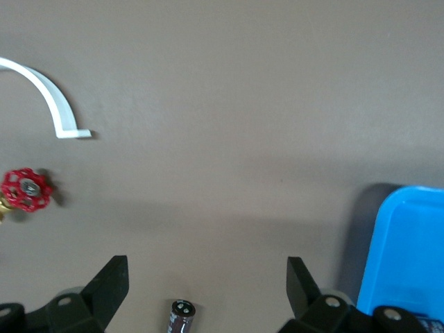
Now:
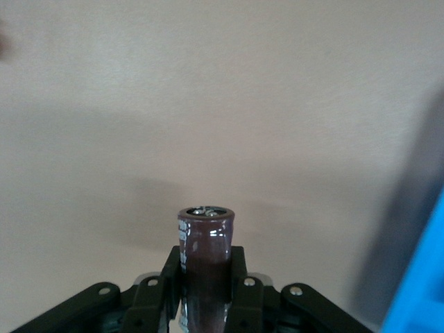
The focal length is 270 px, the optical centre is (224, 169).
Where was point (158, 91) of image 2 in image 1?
[172, 217]
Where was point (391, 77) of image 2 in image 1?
[324, 191]
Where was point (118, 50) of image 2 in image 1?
[143, 193]
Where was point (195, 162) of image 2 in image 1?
[203, 260]
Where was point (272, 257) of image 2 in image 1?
[264, 317]
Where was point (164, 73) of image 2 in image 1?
[174, 204]
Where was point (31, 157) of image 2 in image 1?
[87, 269]
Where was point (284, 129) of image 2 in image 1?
[259, 231]
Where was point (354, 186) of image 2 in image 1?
[312, 262]
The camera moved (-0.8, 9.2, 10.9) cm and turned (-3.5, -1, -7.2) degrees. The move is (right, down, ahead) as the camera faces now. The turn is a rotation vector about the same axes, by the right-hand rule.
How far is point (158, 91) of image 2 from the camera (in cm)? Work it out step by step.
In image 1: (172, 217)
Lens distortion: small
With the camera's turn undone = (172, 217) rotated by (3.5, 1, 7.2) degrees = (173, 194)
Parallax in y = 194 - 91 = 103 px
Pixels from centre = 194 - 169 = 25 px
Depth = (focal length * move down - pixels from centre * move ahead) / parallax = (270 * 9.2 - 25 * 10.9) / 103 = (2484 - 272.5) / 103 = 2211.5 / 103 = 21.5 cm
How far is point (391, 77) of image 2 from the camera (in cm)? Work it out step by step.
In image 1: (324, 191)
Lens distortion: small
With the camera's turn undone = (324, 191) rotated by (3.5, 1, 7.2) degrees = (326, 187)
Parallax in y = 187 - 77 = 110 px
Pixels from centre = 187 - 169 = 18 px
Depth = (focal length * move down - pixels from centre * move ahead) / parallax = (270 * 9.2 - 18 * 10.9) / 110 = (2484 - 196.2) / 110 = 2287.8 / 110 = 20.8 cm
